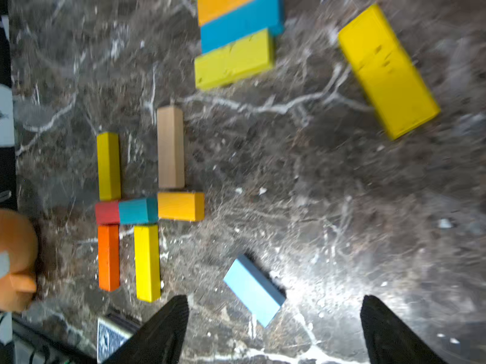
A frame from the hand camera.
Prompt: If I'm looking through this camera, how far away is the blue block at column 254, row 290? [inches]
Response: approximately 7.8 inches

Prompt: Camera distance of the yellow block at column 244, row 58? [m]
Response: approximately 0.200 metres

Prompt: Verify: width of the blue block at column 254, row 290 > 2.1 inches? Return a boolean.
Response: false

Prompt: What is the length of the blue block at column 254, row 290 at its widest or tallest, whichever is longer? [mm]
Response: approximately 59 millimetres

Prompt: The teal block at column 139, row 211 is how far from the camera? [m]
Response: approximately 0.265 metres

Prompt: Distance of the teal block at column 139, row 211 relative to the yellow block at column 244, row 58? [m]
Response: approximately 0.216 metres

